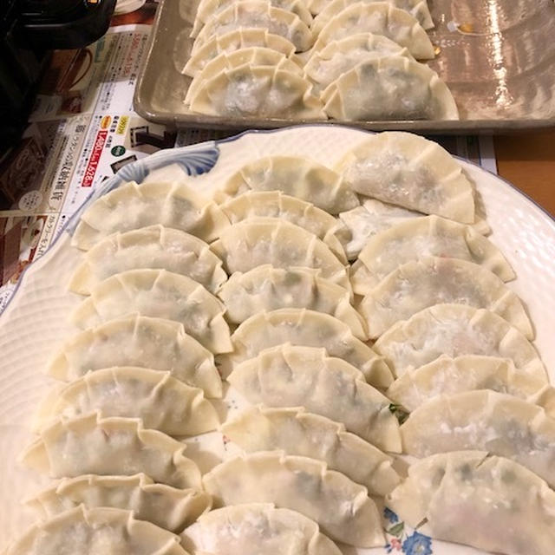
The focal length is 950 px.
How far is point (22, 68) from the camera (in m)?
0.609
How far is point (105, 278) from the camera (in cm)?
50.6
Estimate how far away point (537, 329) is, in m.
0.476
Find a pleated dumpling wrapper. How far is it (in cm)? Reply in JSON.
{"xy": [134, 401], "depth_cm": 45.6}
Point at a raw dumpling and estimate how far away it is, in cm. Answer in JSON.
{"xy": [127, 499], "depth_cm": 43.2}
